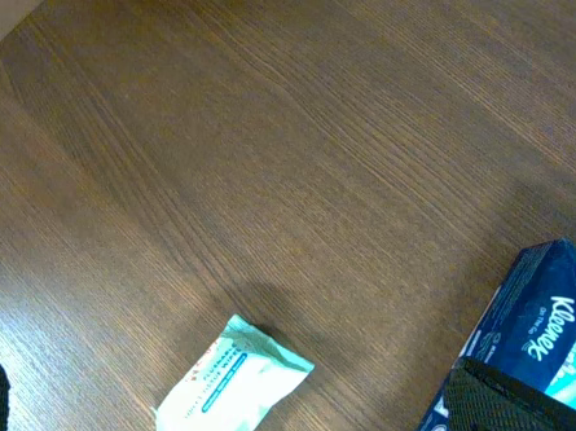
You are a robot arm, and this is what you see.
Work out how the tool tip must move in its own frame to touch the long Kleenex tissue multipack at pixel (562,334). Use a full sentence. Measured from the fingertips in the gripper's own frame, the long Kleenex tissue multipack at pixel (562,334) lies 19.9 cm right, 9.7 cm down and 13.4 cm forward.
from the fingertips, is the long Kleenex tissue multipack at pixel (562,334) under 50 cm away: Yep.
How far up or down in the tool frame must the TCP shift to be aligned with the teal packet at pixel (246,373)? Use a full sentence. For the arm to point straight at the teal packet at pixel (246,373), its up/down shift in the gripper frame is 14.1 cm down.
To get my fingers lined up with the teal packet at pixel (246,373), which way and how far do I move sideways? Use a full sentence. In the left-right direction, the teal packet at pixel (246,373) is displaced from the claw by 0.3 cm right.
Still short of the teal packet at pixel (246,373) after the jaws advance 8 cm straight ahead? Yep.
